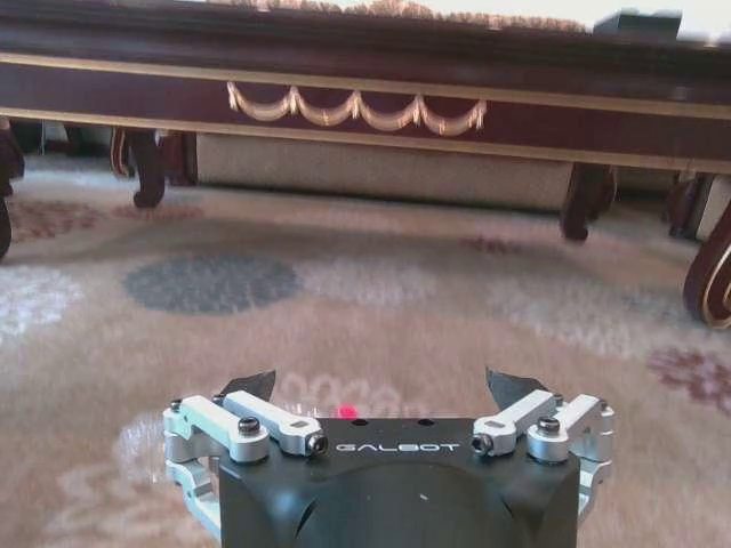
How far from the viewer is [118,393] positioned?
55.6 centimetres

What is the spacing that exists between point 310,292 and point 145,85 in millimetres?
485

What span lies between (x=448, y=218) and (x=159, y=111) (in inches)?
47.68

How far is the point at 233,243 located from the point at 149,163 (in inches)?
21.97

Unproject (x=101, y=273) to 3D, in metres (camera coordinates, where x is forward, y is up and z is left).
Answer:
(0.940, 0.008, 0.547)

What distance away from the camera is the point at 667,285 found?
1145 millimetres

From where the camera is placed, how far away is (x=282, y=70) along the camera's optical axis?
30.19 inches

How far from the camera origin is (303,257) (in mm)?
1150

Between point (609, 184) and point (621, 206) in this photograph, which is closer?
point (609, 184)

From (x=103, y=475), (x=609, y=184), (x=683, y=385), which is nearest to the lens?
(x=103, y=475)

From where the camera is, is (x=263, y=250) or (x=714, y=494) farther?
(x=263, y=250)

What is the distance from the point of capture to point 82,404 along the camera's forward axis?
52.9 cm

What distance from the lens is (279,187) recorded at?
199.8 cm

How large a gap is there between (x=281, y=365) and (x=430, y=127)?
0.48m

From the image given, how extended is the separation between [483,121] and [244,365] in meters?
0.57

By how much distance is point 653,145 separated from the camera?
786 millimetres

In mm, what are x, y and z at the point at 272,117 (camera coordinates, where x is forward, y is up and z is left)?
(797, 287, 157)

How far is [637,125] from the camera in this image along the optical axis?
0.77 meters

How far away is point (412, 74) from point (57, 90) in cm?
63.3

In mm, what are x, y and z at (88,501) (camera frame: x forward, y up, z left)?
(401, -204, 246)

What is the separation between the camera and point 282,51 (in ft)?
2.48

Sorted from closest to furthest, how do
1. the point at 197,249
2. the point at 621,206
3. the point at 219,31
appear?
the point at 219,31, the point at 197,249, the point at 621,206

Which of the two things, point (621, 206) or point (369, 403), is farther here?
point (621, 206)
